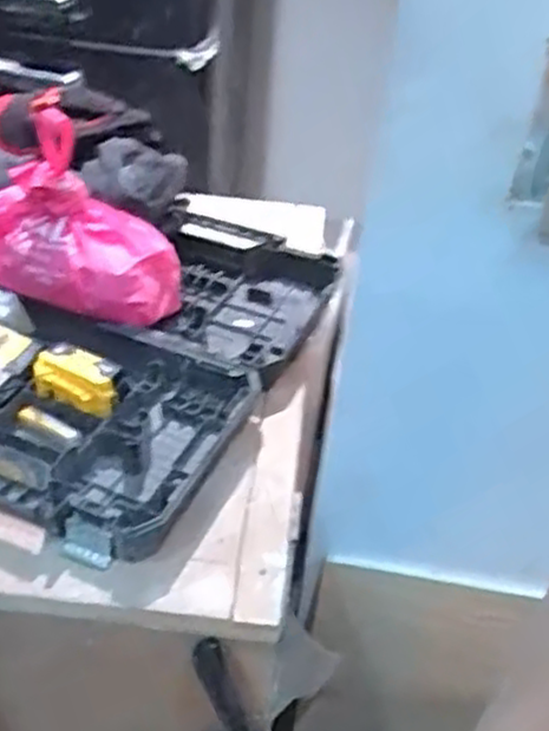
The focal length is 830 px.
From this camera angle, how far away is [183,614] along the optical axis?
852 millimetres

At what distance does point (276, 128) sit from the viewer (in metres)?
2.20

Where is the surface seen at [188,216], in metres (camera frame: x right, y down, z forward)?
(-0.134, -0.227, 1.326)

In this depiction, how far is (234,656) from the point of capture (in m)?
0.88

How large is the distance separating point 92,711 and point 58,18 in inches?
57.54

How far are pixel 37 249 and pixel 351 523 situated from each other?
0.55 metres

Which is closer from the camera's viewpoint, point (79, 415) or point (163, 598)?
point (163, 598)

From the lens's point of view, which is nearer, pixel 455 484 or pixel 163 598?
pixel 163 598

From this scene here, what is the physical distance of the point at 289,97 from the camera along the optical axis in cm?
214.4

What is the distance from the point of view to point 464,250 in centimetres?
98.6

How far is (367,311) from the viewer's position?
107.8 centimetres

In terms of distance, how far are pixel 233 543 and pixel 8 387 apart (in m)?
0.35

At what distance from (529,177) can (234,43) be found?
133.0 centimetres

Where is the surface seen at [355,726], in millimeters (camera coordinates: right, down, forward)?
(127, 555, 1225)

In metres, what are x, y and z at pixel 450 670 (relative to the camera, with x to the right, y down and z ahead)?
(0.250, 0.431, 1.142)

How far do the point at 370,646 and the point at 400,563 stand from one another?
0.18 metres

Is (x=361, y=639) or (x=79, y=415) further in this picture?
(x=361, y=639)

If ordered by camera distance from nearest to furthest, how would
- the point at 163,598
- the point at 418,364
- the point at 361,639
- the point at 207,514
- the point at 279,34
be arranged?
the point at 163,598 → the point at 207,514 → the point at 418,364 → the point at 361,639 → the point at 279,34

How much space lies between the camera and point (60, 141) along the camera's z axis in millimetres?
1060

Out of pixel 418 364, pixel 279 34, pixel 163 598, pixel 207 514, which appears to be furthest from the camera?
pixel 279 34

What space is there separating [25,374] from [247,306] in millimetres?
375

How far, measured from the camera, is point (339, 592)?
1230mm

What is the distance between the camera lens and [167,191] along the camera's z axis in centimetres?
128.1
